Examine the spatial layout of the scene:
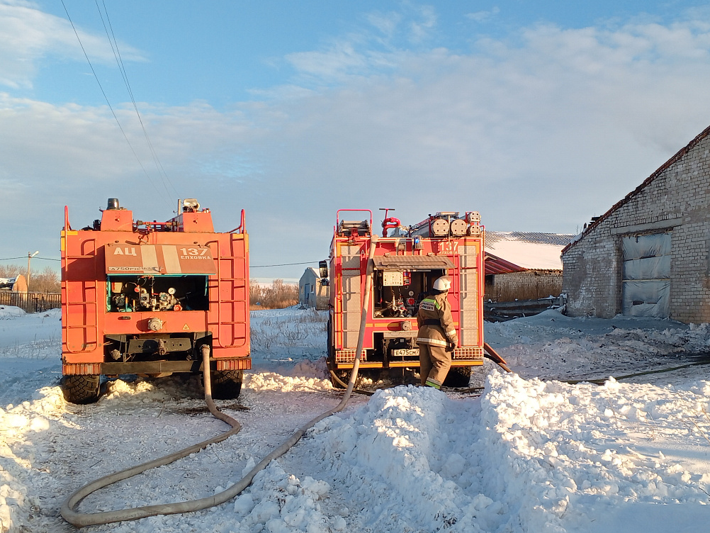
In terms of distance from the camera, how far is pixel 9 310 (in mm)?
32353

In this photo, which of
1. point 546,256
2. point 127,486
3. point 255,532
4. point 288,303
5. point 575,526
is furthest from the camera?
point 288,303

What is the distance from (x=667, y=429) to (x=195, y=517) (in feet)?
13.9

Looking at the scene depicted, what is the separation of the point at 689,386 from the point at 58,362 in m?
13.8

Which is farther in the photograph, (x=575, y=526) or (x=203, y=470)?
(x=203, y=470)

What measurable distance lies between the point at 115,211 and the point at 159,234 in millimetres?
804

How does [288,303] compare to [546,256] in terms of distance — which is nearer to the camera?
[546,256]

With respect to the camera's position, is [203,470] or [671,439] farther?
[203,470]

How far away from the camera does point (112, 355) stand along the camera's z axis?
9648 millimetres

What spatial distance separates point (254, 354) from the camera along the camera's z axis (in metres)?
17.1

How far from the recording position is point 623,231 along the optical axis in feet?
63.3

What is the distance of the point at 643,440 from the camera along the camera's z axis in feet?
16.9

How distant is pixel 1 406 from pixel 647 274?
54.8ft

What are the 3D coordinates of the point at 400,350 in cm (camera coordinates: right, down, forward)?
(79, 145, 1052)

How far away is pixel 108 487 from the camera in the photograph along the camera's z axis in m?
5.69

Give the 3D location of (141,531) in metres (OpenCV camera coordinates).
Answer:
(-1.57, 1.96, 4.59)

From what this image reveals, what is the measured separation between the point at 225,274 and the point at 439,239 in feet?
11.6

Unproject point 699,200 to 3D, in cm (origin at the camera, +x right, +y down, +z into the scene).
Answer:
(937, -180, 1622)

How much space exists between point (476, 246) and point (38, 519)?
24.6 ft

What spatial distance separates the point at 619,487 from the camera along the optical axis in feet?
13.0

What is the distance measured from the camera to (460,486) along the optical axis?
195 inches

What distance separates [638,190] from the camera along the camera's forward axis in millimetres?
18632

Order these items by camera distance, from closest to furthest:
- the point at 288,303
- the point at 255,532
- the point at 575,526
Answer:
the point at 575,526, the point at 255,532, the point at 288,303
